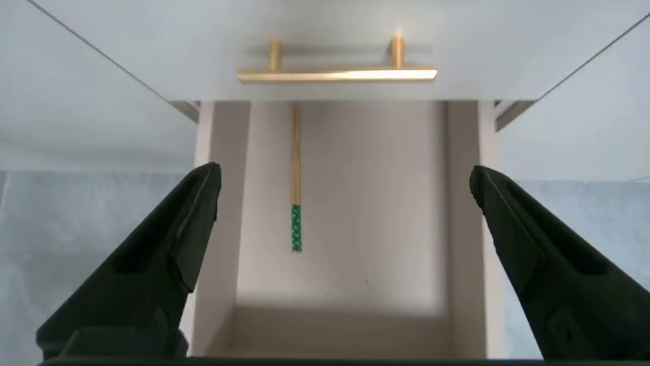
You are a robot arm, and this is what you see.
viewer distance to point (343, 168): 51.7 cm.
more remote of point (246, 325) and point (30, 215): Point (30, 215).
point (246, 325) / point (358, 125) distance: 35.3 cm.
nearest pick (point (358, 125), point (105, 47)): Point (105, 47).
